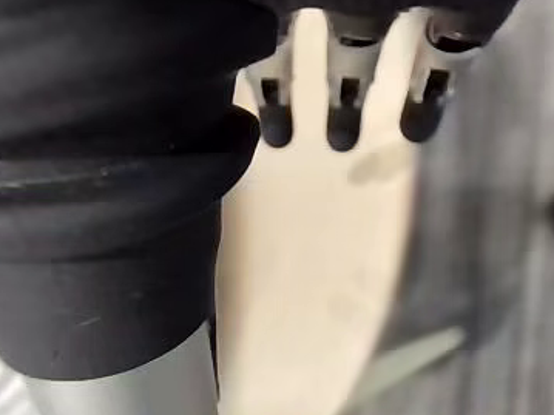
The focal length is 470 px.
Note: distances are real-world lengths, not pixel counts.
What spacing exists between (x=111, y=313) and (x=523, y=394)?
630 millimetres

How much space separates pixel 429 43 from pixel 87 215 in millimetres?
91

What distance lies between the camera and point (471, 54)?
0.397ft

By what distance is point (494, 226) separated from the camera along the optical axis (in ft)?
1.86

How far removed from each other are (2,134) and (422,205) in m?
0.61

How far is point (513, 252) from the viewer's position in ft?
1.82

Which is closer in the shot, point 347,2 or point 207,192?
point 207,192

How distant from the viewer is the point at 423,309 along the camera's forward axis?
2.027ft

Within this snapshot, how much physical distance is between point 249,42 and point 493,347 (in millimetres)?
620

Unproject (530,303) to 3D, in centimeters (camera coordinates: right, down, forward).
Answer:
(31.2, 11.9, 54.7)

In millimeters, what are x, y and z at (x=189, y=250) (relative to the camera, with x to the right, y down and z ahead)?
(-11, 6, 63)

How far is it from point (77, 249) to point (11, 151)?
0.01 metres

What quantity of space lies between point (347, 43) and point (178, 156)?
7.7cm

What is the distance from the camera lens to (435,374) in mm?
612

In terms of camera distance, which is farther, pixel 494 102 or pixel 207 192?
pixel 494 102

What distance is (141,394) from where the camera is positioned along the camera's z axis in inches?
2.67

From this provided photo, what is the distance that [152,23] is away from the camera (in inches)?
1.80

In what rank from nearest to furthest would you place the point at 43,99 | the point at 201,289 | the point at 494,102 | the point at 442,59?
the point at 43,99 < the point at 201,289 < the point at 442,59 < the point at 494,102

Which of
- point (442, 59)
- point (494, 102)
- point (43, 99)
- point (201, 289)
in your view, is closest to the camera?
point (43, 99)

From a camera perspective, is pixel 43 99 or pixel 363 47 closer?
pixel 43 99

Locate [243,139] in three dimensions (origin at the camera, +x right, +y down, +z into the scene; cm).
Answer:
(-0.4, -0.9, 6.2)

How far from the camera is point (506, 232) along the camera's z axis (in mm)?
559

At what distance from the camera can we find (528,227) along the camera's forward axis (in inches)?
21.45
